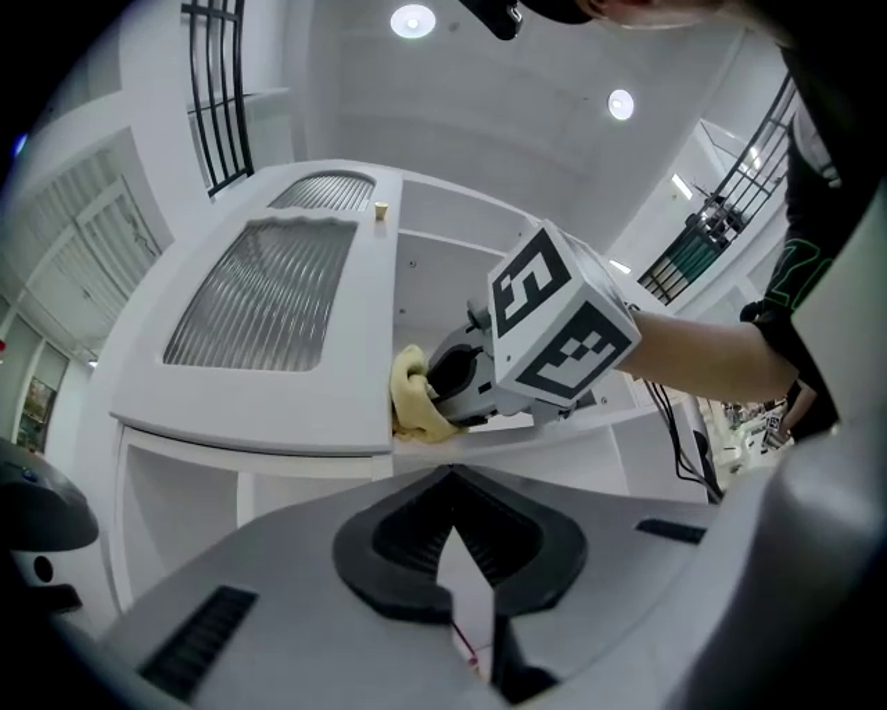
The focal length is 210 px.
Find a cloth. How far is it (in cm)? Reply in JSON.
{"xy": [412, 404], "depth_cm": 15.5}
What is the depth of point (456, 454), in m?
0.168
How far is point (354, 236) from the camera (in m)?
0.250
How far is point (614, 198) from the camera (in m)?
2.365
